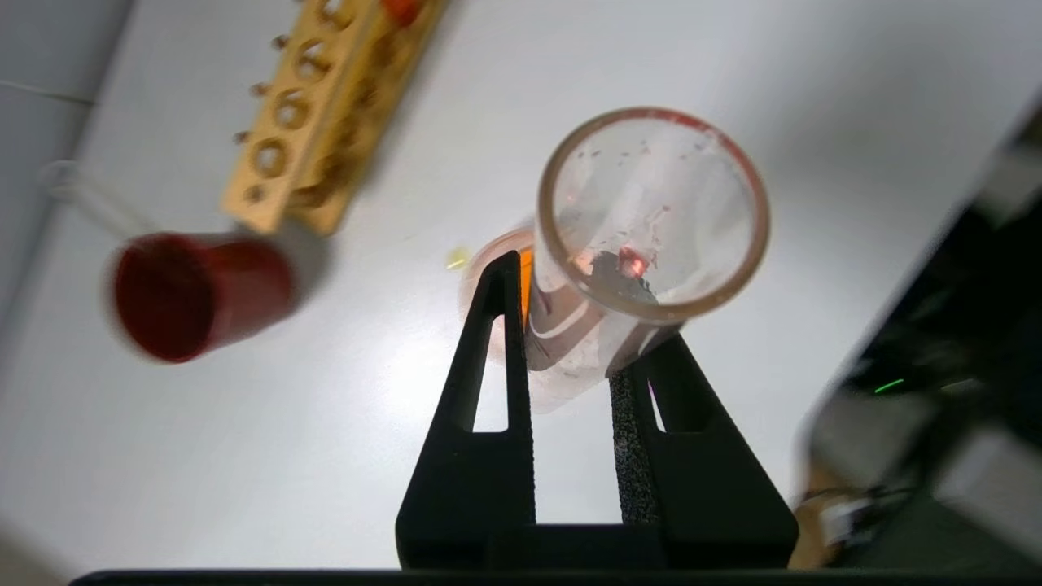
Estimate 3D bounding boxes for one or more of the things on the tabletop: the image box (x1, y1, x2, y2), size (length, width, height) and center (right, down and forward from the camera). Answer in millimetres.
1. red cup: [112, 233, 295, 363], [83, 79, 94], [-206, -4, 356] mm

